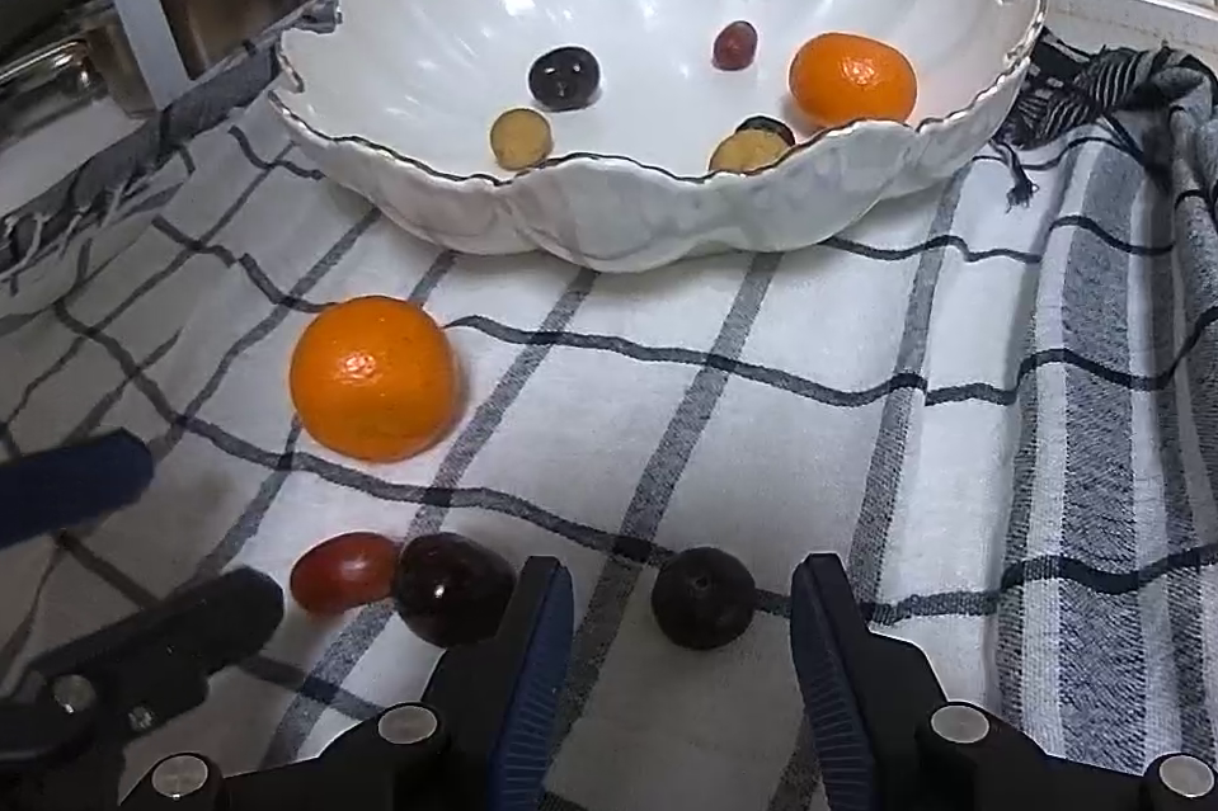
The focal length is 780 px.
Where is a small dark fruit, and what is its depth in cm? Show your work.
Position in the image: (702, 598)
Edges: (655, 579), (753, 619)
Size in the image = √((753 - 655)² + (619 - 579)²) = 106 px
Actual size ≈ 2.2 cm
Distance = focal length × actual size / size in the image = 780 × 2.2 / 106 = 16.2 cm
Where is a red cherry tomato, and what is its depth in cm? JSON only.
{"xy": [343, 573], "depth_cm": 16.5}
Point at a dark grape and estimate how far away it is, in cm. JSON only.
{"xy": [448, 585], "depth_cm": 15.3}
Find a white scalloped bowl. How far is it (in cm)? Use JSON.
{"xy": [620, 234], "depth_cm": 19.1}
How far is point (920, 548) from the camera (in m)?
0.169
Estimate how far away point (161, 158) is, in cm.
33.8
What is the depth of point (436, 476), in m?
0.197
